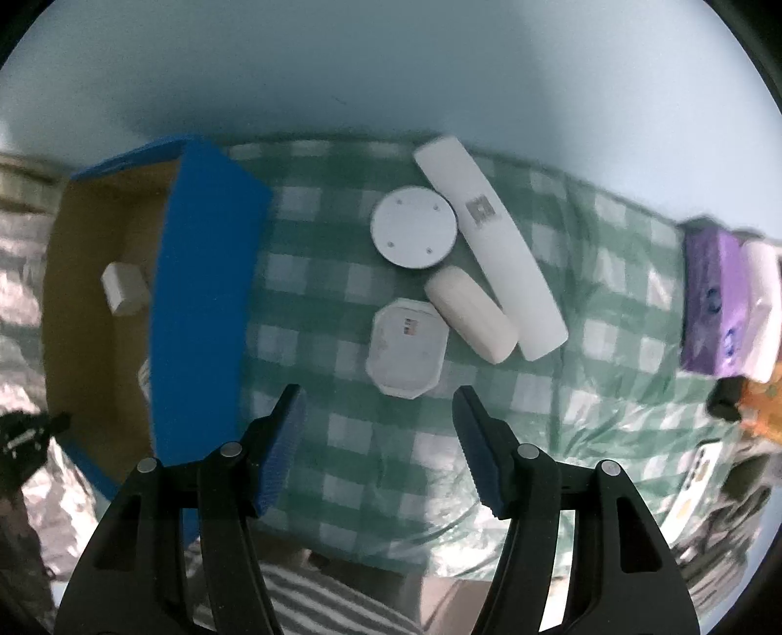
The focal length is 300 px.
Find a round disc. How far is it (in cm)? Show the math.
Pixel: (414, 227)
Opposite edges: (370, 227), (458, 227)
Apparent size = 458 - 370 = 88 px
Physical size: about 5.9 cm
Distance from the camera = focal length * physical size / apparent size = 300 * 5.9 / 88 = 20.1 cm
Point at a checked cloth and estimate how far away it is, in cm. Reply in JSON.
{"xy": [342, 440], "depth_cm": 23.3}
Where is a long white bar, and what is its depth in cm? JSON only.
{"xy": [489, 220], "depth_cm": 20.1}
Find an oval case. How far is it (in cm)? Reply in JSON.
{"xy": [469, 315], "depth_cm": 18.7}
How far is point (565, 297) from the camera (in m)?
0.204
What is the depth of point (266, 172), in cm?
23.7
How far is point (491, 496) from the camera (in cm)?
6.7
